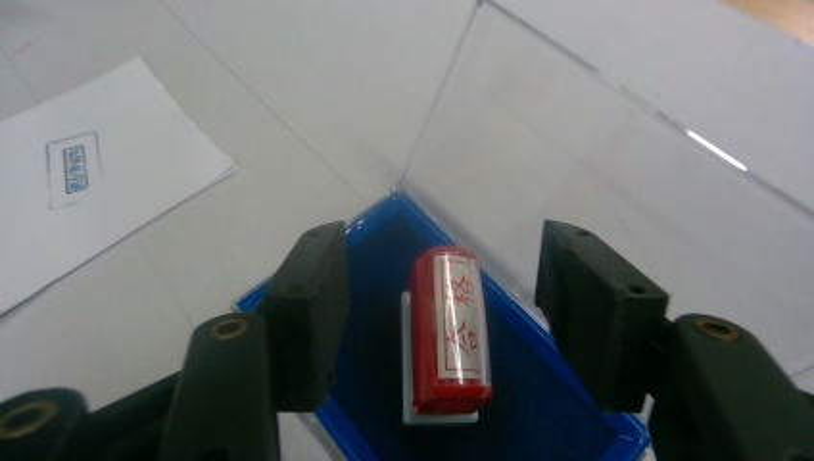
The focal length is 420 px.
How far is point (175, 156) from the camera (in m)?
0.210
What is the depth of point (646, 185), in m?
0.213
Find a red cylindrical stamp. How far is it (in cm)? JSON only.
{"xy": [450, 339], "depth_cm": 12.6}
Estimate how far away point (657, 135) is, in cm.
23.1
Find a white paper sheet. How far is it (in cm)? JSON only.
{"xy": [108, 158], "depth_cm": 20.8}
